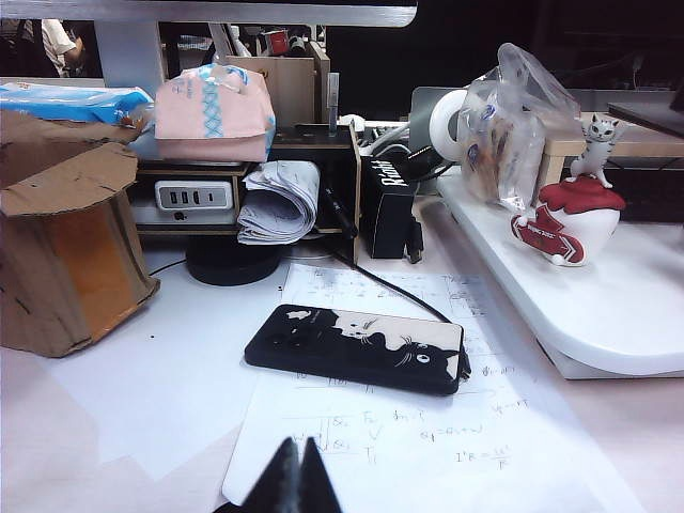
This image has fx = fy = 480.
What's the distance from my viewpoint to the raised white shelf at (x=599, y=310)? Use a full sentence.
The camera is separated from the raised white shelf by 36.7 cm.
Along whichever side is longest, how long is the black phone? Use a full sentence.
Based on the photo, the length of the black phone is estimated at 17.2 cm.
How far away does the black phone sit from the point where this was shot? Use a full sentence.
Measured from the camera, the black phone is 38.6 cm away.
